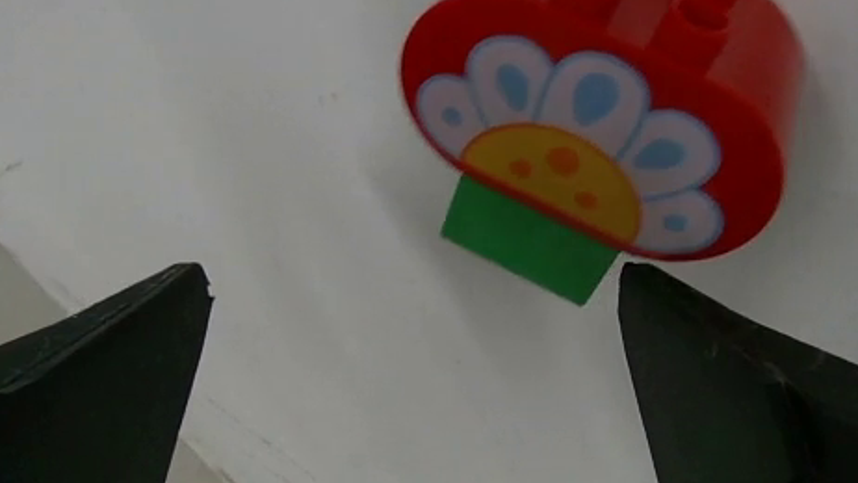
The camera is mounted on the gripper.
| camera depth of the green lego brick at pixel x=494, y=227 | 13.2 cm |
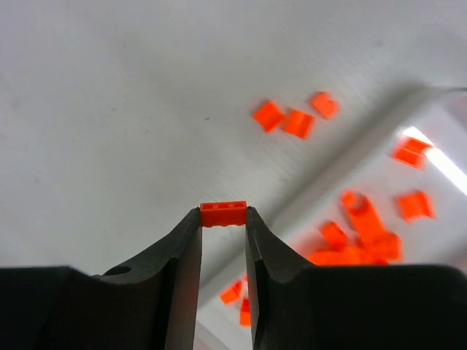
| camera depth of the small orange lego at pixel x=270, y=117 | 18.6 cm |
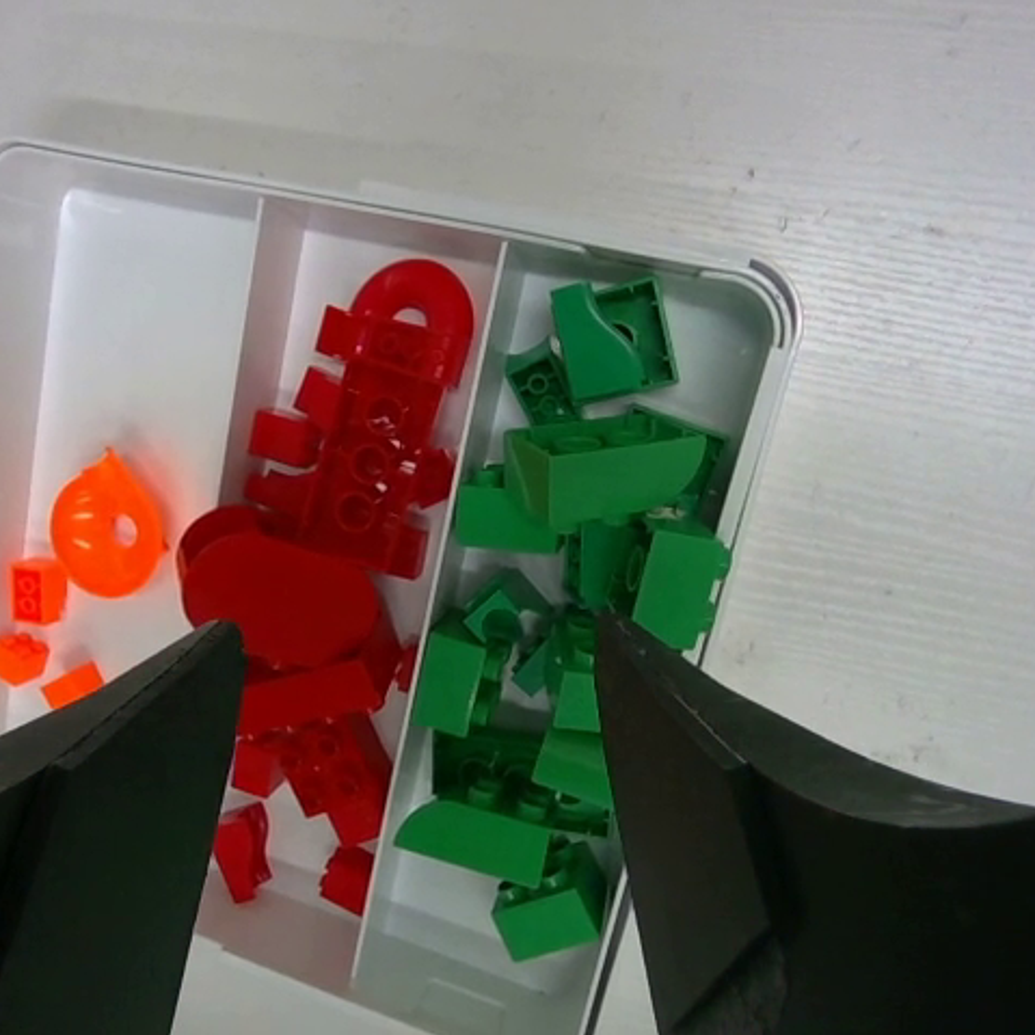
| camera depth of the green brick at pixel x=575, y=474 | 22.4 cm |
